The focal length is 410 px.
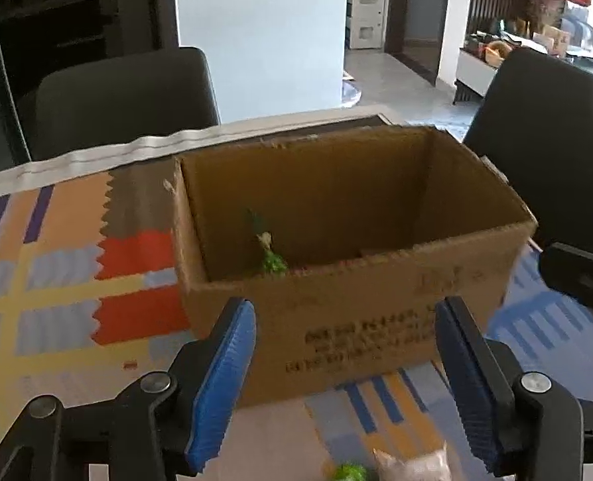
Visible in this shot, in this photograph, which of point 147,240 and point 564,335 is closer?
point 564,335

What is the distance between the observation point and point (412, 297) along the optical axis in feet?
0.836

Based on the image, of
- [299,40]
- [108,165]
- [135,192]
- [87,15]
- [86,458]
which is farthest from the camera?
[87,15]

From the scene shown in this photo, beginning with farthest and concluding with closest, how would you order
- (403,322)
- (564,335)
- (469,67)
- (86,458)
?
(469,67)
(564,335)
(403,322)
(86,458)

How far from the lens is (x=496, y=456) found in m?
0.064

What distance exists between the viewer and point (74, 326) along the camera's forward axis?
372 mm

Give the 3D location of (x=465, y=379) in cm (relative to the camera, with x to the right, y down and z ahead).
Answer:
(3.9, 3.4, 8.6)

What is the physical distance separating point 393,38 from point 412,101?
1.189m

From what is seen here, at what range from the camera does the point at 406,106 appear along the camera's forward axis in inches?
99.45

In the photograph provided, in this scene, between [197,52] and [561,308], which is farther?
[197,52]

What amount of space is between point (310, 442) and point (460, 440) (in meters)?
0.119

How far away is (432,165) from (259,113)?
1.233m

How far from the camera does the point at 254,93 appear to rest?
1439 millimetres

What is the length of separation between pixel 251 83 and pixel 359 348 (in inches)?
51.76

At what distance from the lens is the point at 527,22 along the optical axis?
2127 mm

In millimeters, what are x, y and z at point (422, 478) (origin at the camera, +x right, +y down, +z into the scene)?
(82, 168, 240)

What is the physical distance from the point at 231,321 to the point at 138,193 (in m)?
0.485

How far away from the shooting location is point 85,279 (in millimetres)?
421

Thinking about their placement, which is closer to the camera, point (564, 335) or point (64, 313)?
point (564, 335)

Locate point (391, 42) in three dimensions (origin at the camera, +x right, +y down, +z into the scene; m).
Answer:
(0.845, -1.828, 3.370)

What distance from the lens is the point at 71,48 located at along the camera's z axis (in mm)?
2658

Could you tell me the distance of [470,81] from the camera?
7.426ft

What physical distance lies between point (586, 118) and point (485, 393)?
78.7 centimetres
